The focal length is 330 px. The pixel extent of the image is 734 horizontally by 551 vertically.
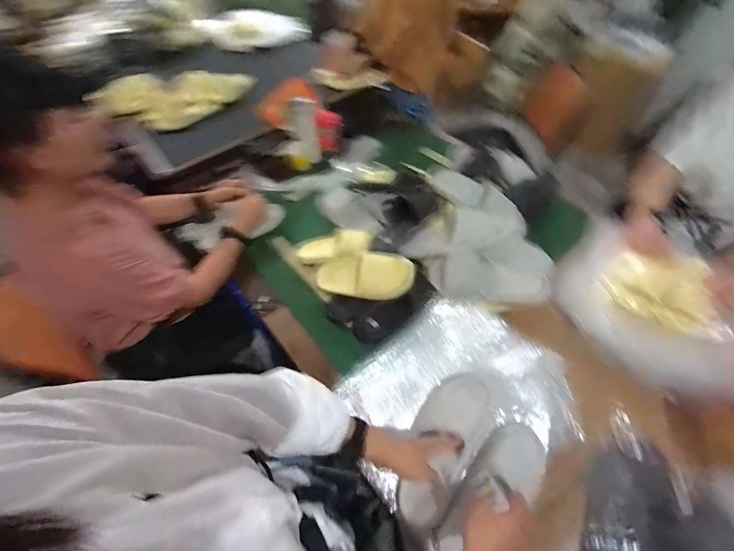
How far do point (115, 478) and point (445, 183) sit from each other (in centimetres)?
89.2

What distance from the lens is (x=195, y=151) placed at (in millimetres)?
1241

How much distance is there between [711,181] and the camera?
2.886ft

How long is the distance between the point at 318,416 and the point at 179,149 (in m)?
1.230

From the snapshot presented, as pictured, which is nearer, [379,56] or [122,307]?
[122,307]

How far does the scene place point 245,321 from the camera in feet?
3.277

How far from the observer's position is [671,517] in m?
0.507

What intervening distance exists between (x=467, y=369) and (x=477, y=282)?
0.651 feet

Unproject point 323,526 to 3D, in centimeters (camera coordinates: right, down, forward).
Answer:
(-5.0, 28.4, 37.0)

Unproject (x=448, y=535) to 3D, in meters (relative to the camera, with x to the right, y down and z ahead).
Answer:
(0.138, 0.440, 0.552)

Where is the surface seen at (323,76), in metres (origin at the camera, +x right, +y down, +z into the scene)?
(-0.164, -0.746, 1.220)

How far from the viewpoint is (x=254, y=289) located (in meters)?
0.972

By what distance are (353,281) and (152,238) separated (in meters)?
0.506

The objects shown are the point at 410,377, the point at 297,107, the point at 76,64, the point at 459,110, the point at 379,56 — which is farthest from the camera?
the point at 459,110

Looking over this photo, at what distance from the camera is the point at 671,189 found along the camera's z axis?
91.8 centimetres

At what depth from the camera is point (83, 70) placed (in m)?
1.544

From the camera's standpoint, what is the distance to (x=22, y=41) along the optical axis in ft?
4.474

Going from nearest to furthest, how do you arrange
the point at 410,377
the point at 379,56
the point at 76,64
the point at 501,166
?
1. the point at 410,377
2. the point at 501,166
3. the point at 379,56
4. the point at 76,64

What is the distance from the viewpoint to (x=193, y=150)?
123.6cm

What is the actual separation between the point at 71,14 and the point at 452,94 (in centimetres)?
194.5

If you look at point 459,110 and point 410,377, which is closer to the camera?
point 410,377

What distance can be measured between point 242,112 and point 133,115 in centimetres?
39.2

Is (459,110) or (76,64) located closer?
(76,64)
